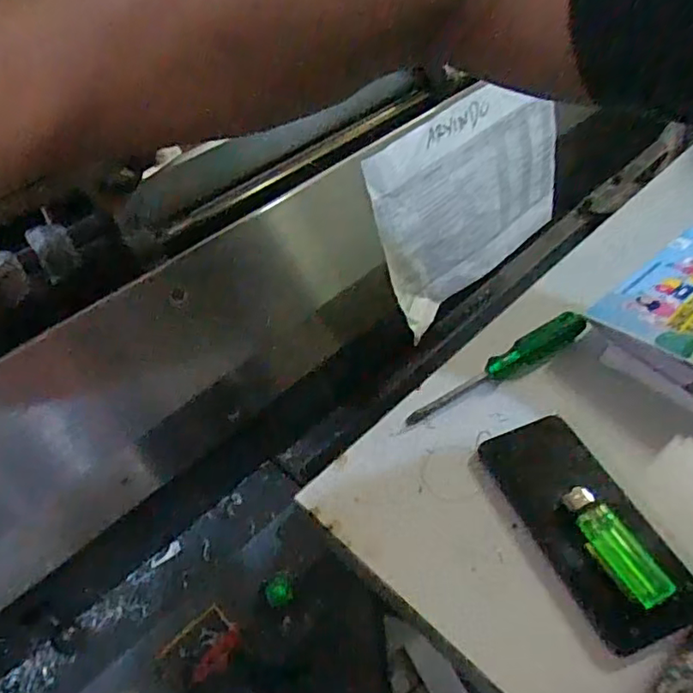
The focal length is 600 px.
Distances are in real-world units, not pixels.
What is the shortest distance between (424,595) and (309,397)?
304 mm

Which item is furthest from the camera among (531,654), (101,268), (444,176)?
(444,176)

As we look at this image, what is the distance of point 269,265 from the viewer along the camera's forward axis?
48.7 centimetres

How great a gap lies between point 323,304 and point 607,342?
0.806ft

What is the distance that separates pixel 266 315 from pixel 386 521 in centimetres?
19.7

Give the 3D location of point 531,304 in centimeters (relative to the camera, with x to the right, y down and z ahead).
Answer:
(17.3, -3.9, 56.1)

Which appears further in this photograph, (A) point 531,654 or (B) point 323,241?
(B) point 323,241

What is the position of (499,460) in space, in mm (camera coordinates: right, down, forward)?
(114, 86, 448)

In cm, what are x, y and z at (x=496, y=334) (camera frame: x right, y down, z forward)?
(13.6, -1.1, 54.5)

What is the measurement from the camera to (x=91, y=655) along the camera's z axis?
506 mm

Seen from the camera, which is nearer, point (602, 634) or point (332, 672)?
point (602, 634)

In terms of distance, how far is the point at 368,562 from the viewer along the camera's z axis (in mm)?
408

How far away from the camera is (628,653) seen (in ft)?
1.17

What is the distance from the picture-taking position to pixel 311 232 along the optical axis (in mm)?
499

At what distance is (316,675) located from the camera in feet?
1.80

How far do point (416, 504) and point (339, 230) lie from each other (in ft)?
0.78

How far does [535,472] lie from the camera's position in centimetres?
43.9

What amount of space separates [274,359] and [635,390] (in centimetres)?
29.9

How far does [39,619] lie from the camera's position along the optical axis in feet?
1.68

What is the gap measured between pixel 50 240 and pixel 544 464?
379 mm

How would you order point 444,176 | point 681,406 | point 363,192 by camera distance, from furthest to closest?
point 444,176
point 363,192
point 681,406

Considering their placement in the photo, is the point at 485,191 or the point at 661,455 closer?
the point at 661,455

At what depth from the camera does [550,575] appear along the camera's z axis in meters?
0.39
